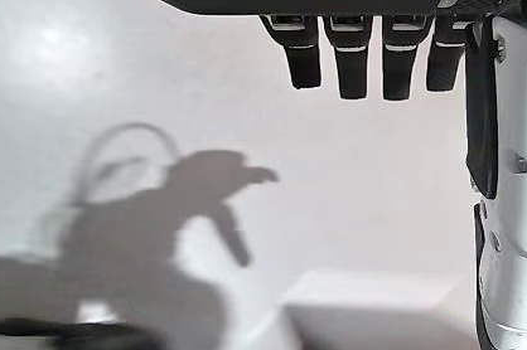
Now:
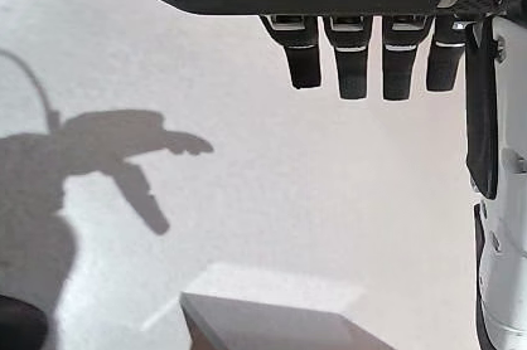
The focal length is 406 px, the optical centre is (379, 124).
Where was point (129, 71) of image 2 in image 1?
[203, 109]
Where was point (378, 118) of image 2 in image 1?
[439, 114]
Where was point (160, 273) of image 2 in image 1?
[259, 287]
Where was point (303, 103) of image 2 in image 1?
[362, 112]
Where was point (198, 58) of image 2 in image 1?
[260, 87]
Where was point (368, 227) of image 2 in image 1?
[448, 222]
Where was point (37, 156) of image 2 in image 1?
[141, 196]
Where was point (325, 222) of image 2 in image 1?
[404, 222]
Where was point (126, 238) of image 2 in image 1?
[225, 258]
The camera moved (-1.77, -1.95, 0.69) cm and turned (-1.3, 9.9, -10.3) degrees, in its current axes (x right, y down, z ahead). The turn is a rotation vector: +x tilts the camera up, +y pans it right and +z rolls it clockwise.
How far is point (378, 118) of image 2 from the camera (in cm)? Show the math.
Same point in image 1: (439, 114)
Lens distortion: small
Corrected for the turn = (439, 114) rotated by (1.3, -9.9, 10.3) degrees = (370, 109)
Parallax in y = 109 − 118 = -9 px, too small to triangulate
Depth ≈ 88.0 cm
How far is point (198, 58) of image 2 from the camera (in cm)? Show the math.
Same point in image 1: (260, 87)
Lens distortion: small
Corrected for the turn = (260, 87) rotated by (1.3, -9.9, 10.3) degrees = (189, 46)
Parallax in y = 46 − 58 = -12 px
Pixels from centre = 46 − 124 = -78 px
Depth = (focal length × move down − pixels from centre × move ahead) / parallax = (406 × (-1.95) − (-78) × 0.69) / (-12) = (-791.7 − (-53.82)) / (-12) = -737.88 / (-12) = 61.5 cm
